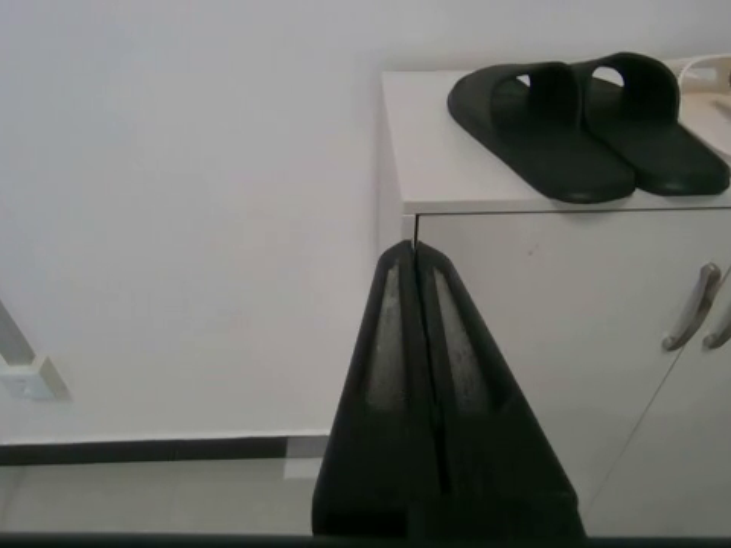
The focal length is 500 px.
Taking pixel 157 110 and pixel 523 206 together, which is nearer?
pixel 523 206

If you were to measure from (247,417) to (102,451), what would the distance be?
9.52 inches

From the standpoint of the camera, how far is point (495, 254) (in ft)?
0.97

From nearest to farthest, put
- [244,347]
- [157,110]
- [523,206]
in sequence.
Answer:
[523,206] → [157,110] → [244,347]

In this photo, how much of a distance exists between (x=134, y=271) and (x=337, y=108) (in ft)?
1.01

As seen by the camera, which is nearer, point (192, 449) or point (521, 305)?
point (521, 305)

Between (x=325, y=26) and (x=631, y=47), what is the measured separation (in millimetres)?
291

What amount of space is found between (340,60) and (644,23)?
0.29 metres

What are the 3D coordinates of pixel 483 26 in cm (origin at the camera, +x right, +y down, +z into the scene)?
(10.7, -22.5, 44.9)

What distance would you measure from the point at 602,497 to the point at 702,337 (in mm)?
246

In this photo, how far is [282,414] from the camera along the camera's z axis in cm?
75.9

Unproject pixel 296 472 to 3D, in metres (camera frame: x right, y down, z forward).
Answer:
(-0.114, 0.325, 0.800)

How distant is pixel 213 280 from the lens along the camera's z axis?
59.5 centimetres

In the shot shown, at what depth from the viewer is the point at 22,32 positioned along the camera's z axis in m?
0.43

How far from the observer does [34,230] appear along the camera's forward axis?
1.782 ft

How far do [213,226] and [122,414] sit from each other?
1.247 feet

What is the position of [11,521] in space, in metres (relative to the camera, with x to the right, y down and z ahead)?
(-0.536, 0.375, 0.738)

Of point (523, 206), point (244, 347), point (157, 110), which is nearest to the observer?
point (523, 206)

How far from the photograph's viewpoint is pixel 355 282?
0.60 metres

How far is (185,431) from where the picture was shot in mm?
771

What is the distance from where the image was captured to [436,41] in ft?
1.49

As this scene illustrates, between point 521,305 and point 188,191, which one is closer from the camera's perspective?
point 521,305

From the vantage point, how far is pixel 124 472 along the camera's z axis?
31.20 inches
